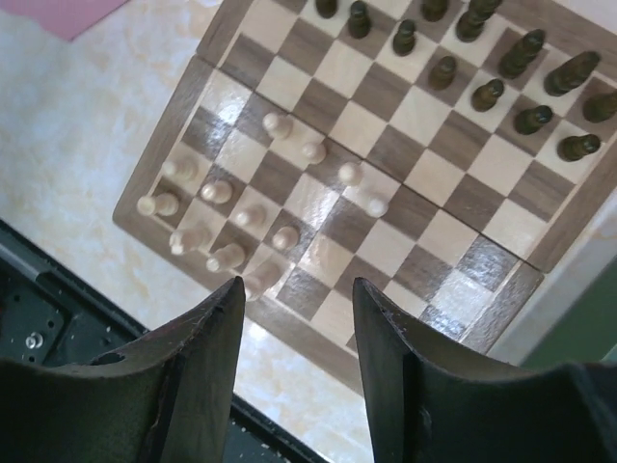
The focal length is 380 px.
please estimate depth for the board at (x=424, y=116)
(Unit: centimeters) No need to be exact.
It's about 25 cm away.

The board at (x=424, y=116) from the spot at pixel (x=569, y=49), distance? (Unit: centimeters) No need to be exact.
I'd say 9 cm.

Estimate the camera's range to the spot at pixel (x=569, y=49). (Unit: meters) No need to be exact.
Maybe 0.23 m.

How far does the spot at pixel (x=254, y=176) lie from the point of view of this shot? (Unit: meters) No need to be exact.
0.27 m from the camera.

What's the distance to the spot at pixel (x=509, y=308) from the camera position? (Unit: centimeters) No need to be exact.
25 cm.

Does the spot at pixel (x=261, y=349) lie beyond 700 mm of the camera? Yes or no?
no

